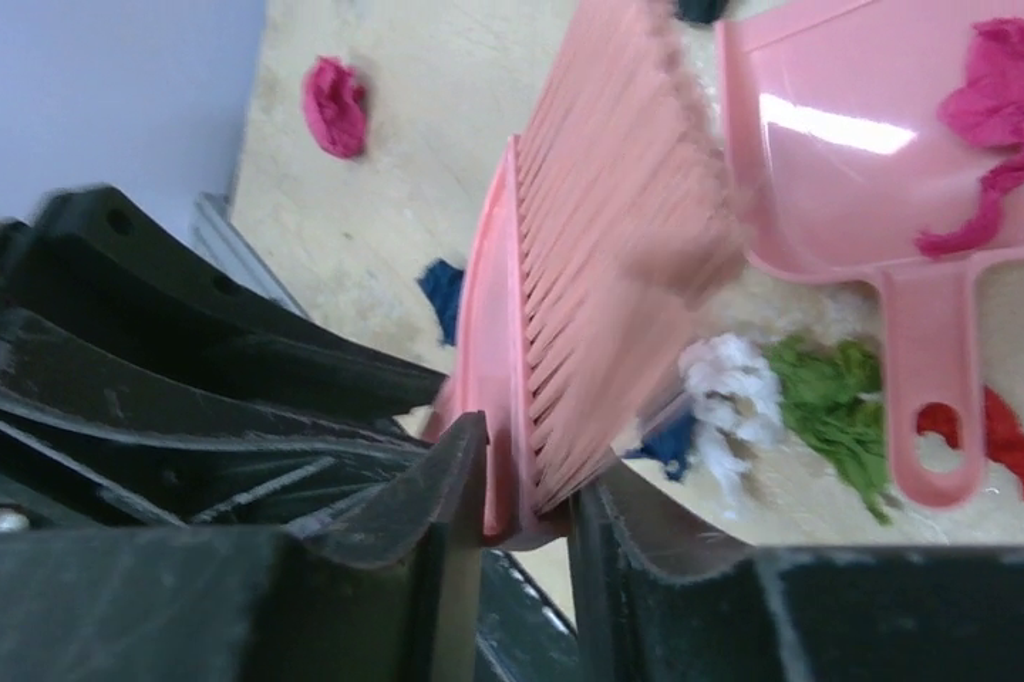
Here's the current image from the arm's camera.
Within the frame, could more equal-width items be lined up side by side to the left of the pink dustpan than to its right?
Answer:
Yes.
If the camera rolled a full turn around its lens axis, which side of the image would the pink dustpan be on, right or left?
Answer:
Right.
